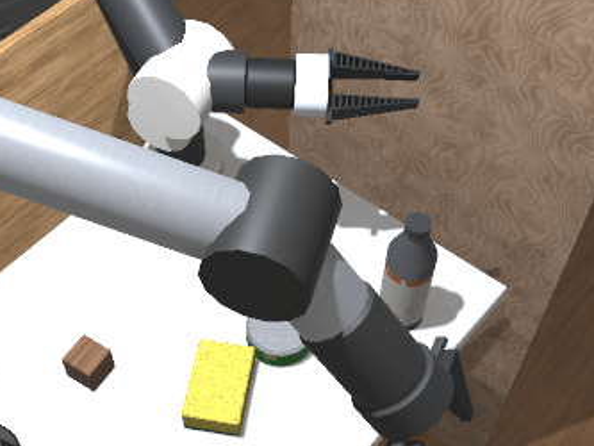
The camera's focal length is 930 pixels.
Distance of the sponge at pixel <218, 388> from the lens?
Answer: The range from the camera to the sponge at pixel <218, 388> is 1096 millimetres.
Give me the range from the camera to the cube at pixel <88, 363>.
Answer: In this image, the depth of the cube at pixel <88, 363> is roughly 1103 millimetres.
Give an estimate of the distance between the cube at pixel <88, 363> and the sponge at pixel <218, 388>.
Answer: The estimated distance from the sponge at pixel <218, 388> to the cube at pixel <88, 363> is 161 millimetres.
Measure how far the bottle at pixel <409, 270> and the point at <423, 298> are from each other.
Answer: Going straight from the bottle at pixel <409, 270> to the point at <423, 298> covers 72 millimetres.
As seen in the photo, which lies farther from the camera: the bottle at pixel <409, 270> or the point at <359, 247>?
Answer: From the camera's viewpoint, the farther of the bottle at pixel <409, 270> and the point at <359, 247> is the point at <359, 247>.
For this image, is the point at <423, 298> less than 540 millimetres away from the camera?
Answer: Nope
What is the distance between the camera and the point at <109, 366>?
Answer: From the viewpoint of this photo, the point at <109, 366> is 1133 millimetres away.
